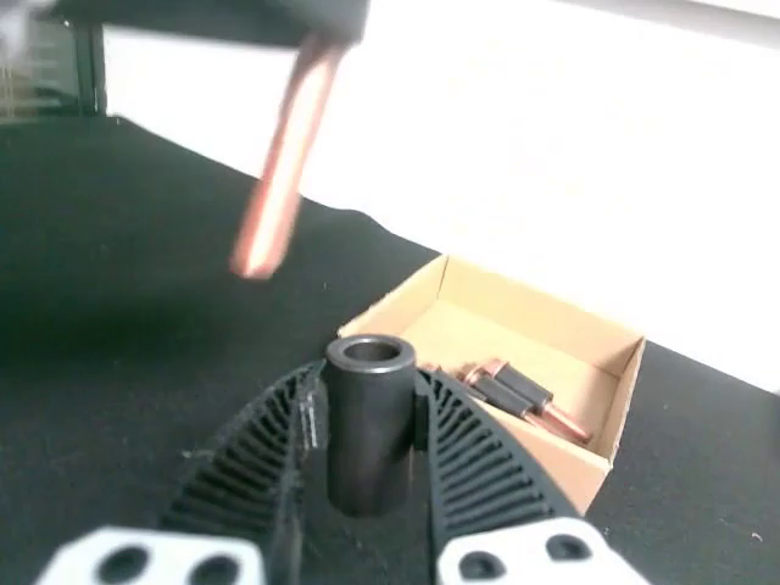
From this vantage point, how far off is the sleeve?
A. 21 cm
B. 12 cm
B.
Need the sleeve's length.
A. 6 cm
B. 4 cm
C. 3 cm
B.
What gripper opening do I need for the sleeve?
2 cm.
